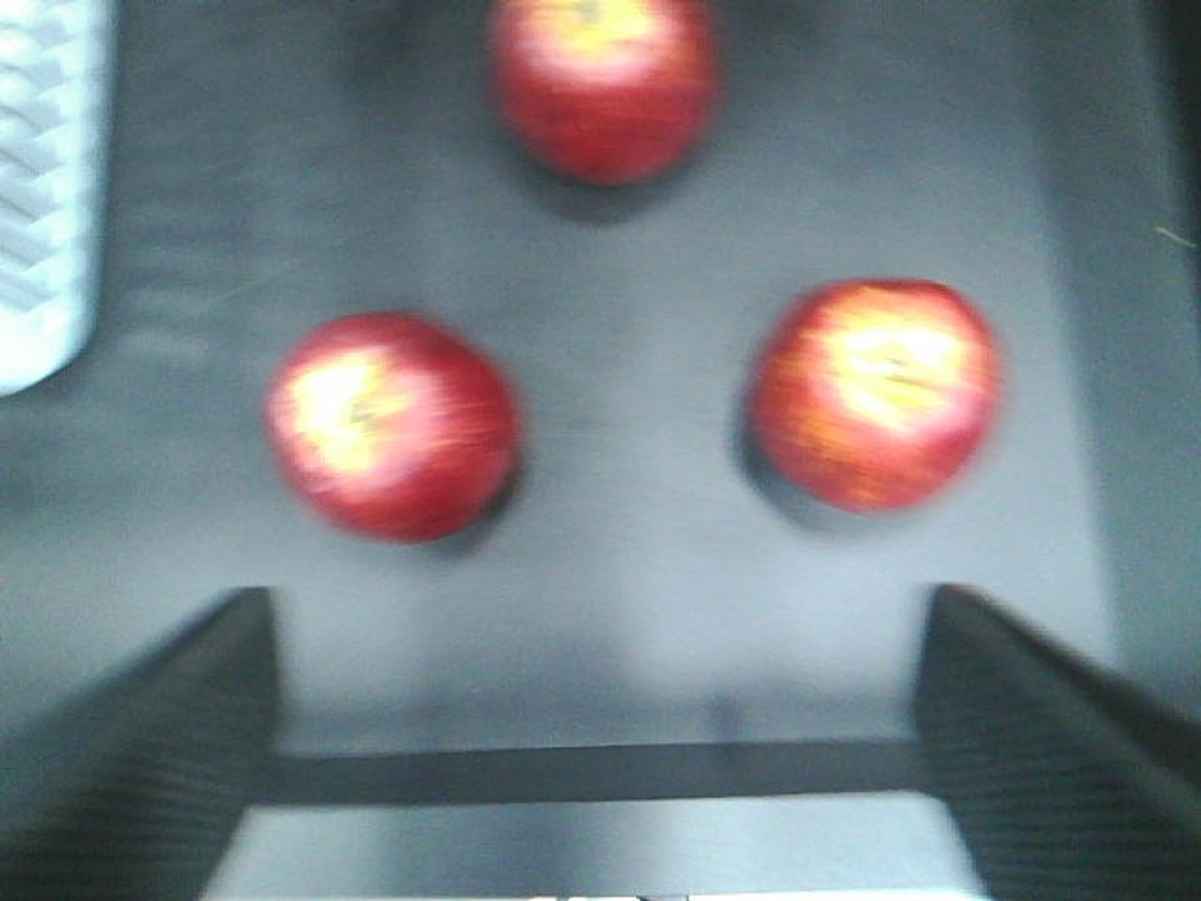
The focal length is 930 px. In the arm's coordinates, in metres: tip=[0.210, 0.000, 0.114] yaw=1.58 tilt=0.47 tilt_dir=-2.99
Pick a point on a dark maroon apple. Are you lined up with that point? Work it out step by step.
Dark maroon apple: at (607, 83)
Where the gripper would land: (626, 567)
Gap right in the image ≈ -0.007 m
Gap up in the image ≈ 0.142 m
Image right, in the arm's axes = (cos(yaw), sin(yaw)) = (cos(1.58), sin(1.58)) = (-0.009, 1.000)
Image up, in the arm's axes = (-sin(yaw), cos(yaw)) = (-1.000, -0.009)
Move = gap right × image right + gap up × image up = -0.007 × (-0.009, 1.000) + 0.142 × (-1.000, -0.009) = (-0.142, -0.008) m
New position = tip + move = (0.210, 0.000) + (-0.142, -0.008) = (0.068, -0.008) m
Length of the move = √((-0.142)² + (-0.008)²) = 0.142 m
Lined up (within 0.02 m)? 0.142 ≥ 0.02, so no
